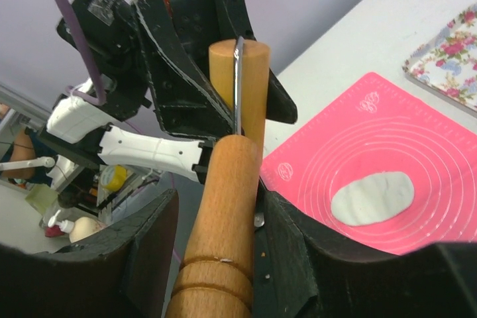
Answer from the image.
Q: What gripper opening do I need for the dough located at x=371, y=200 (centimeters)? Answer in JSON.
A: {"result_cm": 7.5}
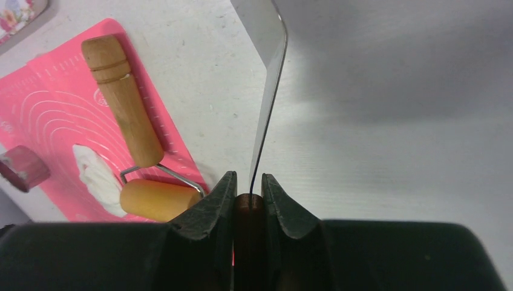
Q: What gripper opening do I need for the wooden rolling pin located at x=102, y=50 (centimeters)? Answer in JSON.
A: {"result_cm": 2.6}
